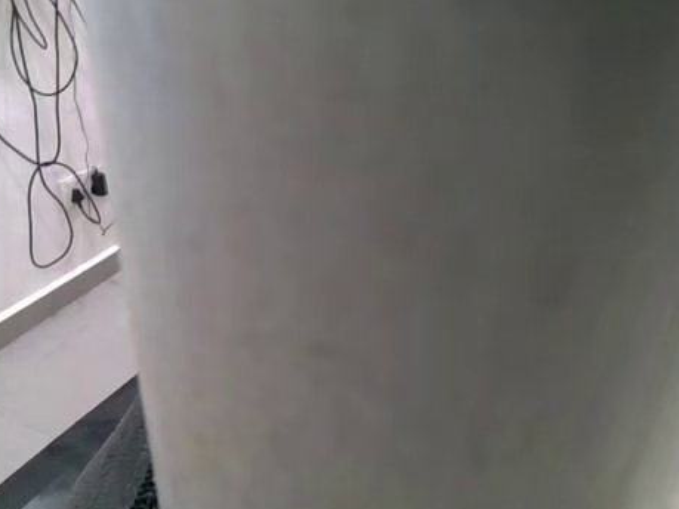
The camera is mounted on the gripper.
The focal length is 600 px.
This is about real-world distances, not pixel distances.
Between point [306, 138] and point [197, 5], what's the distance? 1.2 cm
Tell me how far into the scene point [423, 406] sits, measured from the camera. 5.0 cm
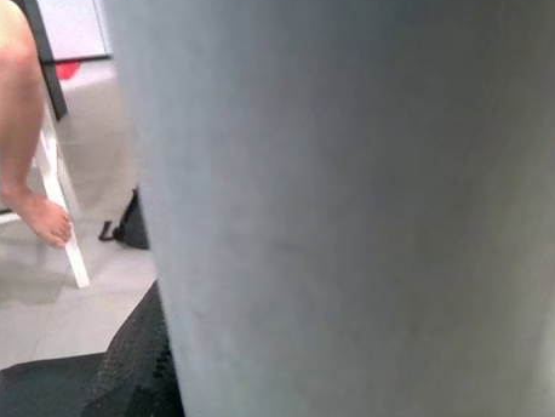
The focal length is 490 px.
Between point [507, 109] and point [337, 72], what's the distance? 1.5 cm
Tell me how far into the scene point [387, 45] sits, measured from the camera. 3.9 cm
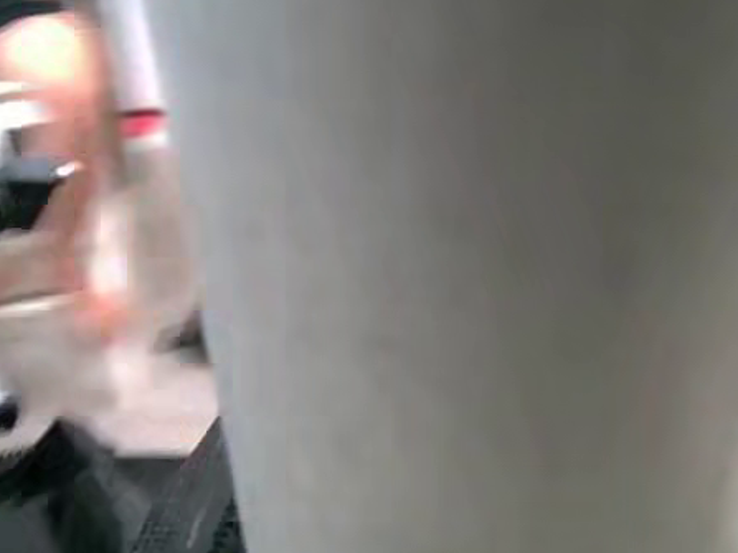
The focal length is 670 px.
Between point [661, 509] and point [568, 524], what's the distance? 0.7 cm
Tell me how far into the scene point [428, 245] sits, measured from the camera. 4.6 cm
